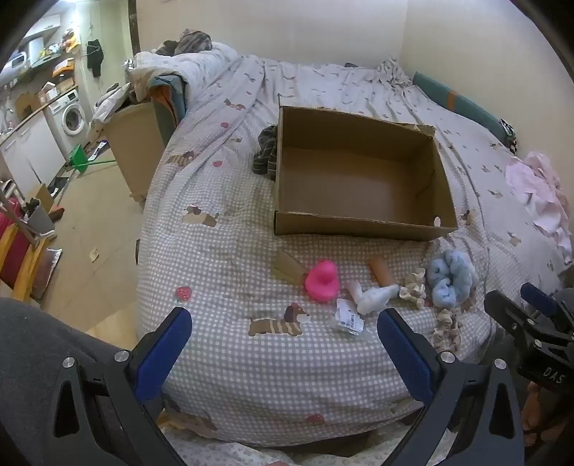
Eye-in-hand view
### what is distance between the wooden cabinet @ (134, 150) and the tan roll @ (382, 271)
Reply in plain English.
About 98.9cm apart.

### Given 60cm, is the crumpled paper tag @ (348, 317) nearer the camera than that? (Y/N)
Y.

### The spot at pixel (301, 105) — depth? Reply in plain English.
Maybe 71.2cm.

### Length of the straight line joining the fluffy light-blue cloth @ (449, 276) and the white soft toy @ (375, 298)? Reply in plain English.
I'd say 14.3cm.

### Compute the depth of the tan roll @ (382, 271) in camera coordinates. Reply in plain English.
Depth: 29.6cm.

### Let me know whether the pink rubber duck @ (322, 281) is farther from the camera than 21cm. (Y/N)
Y.

